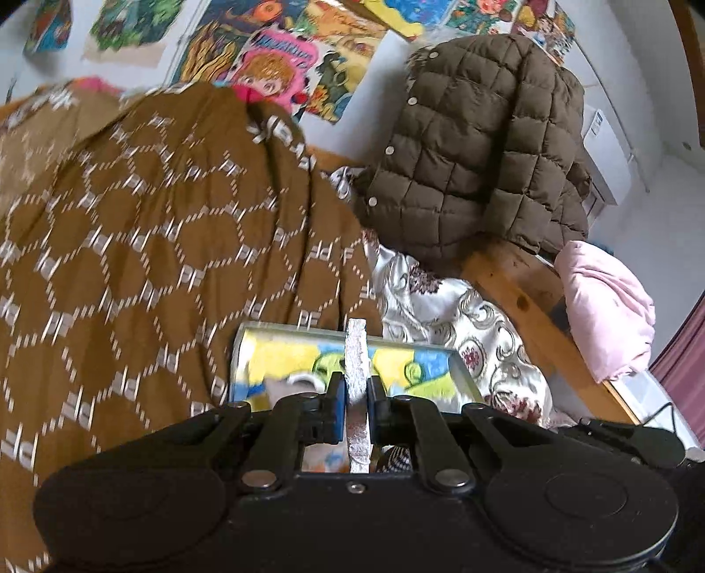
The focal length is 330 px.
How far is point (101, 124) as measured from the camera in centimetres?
36.5

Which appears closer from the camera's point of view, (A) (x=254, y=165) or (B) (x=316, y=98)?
(A) (x=254, y=165)

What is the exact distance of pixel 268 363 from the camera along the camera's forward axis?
43.1 centimetres

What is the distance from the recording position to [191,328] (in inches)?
14.69

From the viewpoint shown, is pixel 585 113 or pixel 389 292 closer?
pixel 389 292

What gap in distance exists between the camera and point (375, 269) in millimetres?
707

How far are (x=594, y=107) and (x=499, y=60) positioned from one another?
1.22m

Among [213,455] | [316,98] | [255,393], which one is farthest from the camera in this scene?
[316,98]

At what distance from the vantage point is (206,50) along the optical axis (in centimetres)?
62.4

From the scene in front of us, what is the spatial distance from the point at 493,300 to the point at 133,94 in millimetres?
888

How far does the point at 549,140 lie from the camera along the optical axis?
0.53 m

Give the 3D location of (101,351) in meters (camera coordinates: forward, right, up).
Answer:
(0.236, -0.238, -0.044)

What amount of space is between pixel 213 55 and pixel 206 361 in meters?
0.82

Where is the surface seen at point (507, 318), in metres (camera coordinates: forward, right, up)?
(0.605, 0.295, -0.028)

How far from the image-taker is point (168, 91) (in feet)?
1.56

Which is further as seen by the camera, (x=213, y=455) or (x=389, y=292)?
(x=389, y=292)

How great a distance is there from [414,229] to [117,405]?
661 mm

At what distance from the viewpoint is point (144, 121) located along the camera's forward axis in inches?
15.90

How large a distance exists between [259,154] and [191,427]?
55.8cm

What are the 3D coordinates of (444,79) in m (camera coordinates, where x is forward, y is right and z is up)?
(0.632, 0.205, 0.533)

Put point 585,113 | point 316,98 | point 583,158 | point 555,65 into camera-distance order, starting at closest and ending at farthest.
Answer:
point 555,65 < point 583,158 < point 316,98 < point 585,113

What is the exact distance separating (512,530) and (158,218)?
1.471 ft

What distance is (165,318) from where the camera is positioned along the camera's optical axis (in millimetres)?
351
